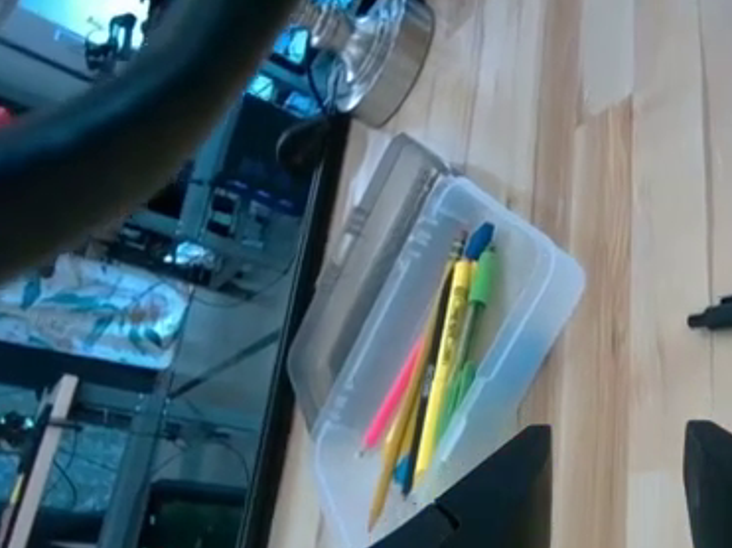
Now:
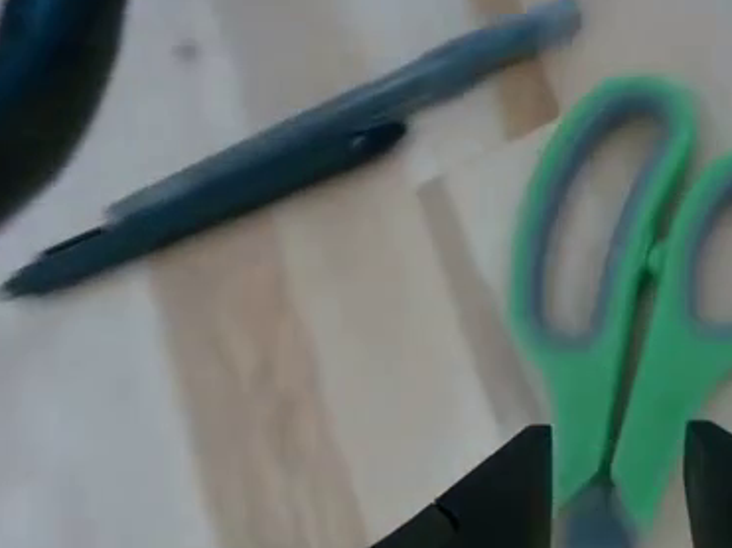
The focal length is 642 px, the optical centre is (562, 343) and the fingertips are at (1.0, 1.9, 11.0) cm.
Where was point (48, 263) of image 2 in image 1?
[726, 308]
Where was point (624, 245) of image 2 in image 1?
out of view
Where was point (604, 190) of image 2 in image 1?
out of view
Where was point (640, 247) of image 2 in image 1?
out of view
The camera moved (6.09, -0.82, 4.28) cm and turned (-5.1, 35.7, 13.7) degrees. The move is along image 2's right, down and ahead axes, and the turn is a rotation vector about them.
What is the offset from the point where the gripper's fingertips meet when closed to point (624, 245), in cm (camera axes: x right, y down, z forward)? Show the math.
Same point in image 1: out of view, so can't triangulate
Depth by eye ≈ 14.8 cm
Right of the camera = (x - centre x) × depth / focal length = (624 - 562) × 14.8 / 642 = 1.4 cm
Down from the camera = (y - centre y) × depth / focal length = (245 - 343) × 14.8 / 642 = -2.3 cm
Offset = (right, down, depth) - fingertips = (1.4, -2.3, 14.8) - (1.0, 1.9, 11.0) = (0.4, -4.2, 3.8) cm
Is that point where the fingertips would close? no
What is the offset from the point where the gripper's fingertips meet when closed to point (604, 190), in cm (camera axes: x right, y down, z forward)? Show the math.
Same point in image 1: out of view, so can't triangulate
Depth by eye ≈ 15.6 cm
Right of the camera = (x - centre x) × depth / focal length = (604 - 562) × 15.6 / 642 = 1.0 cm
Down from the camera = (y - centre y) × depth / focal length = (190 - 343) × 15.6 / 642 = -3.7 cm
Offset = (right, down, depth) - fingertips = (1.0, -3.7, 15.6) - (1.0, 1.9, 11.0) = (0.0, -5.6, 4.6) cm
Is that point where the fingertips would close? no
